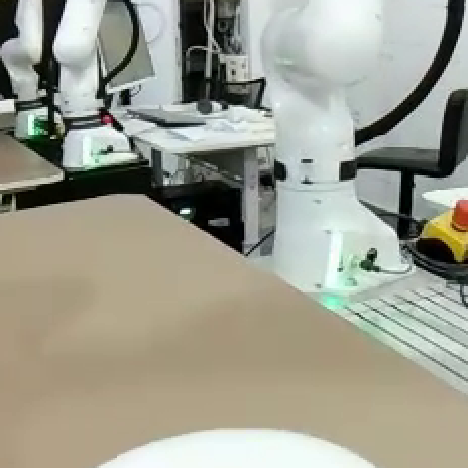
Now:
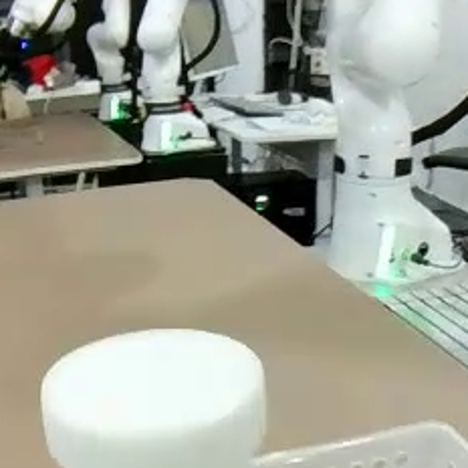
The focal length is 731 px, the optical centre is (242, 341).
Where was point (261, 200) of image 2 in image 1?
[185, 213]
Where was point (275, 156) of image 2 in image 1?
[195, 166]
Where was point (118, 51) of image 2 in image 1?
[32, 67]
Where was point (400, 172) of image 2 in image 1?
[345, 175]
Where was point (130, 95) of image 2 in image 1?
[46, 112]
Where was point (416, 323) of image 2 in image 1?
[374, 334]
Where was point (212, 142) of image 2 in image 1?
[134, 155]
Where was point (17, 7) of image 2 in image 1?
out of view
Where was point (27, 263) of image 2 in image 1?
out of view
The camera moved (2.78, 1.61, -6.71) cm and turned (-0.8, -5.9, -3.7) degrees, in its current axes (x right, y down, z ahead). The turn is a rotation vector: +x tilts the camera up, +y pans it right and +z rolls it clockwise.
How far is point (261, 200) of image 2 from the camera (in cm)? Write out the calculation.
In image 1: (185, 213)
Lens distortion: small
With the camera's turn undone = (185, 213) rotated by (0.8, 5.9, 3.7) degrees = (269, 202)
Parallax in x = 269 - 261 = 8 px, too small to triangulate
Estimated depth ≈ 303.4 cm
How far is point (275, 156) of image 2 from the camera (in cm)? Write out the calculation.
In image 1: (195, 166)
Lens distortion: small
With the camera's turn undone = (195, 166) rotated by (0.8, 5.9, 3.7) degrees = (282, 155)
Parallax in x = 282 - 275 = 7 px, too small to triangulate
Estimated depth ≈ 318.4 cm
